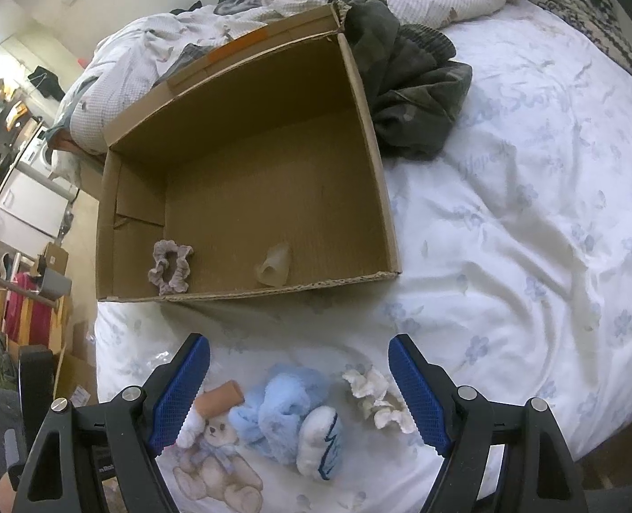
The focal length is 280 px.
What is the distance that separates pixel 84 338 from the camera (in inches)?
42.40

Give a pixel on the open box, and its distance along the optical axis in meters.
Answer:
(375, 148), 0.144 meters

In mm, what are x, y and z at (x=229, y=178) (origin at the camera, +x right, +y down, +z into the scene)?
(-98, -90, 295)

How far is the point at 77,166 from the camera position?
0.602m

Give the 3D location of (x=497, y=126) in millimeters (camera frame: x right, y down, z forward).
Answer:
(200, -142, 227)

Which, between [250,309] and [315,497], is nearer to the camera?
[315,497]

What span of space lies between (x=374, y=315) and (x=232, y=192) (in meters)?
0.201

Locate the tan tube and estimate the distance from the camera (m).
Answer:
[221,398], 0.218 m

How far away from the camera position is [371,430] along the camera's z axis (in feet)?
0.582

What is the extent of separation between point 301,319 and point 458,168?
0.211 m

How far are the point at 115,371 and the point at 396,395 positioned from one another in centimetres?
35.9

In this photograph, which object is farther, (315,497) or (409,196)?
(409,196)

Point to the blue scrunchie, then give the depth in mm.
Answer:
(286,407), 160 mm

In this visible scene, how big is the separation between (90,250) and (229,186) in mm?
1790

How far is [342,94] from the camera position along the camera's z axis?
23.1 centimetres

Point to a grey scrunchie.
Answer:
(169, 267)

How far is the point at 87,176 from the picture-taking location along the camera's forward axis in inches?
25.93

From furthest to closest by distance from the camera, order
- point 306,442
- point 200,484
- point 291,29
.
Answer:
point 291,29, point 200,484, point 306,442

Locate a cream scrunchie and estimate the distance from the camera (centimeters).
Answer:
[375, 396], 15.7 centimeters

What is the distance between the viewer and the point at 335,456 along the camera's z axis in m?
0.152

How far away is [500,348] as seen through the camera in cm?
16.9

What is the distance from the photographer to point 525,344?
0.527 ft
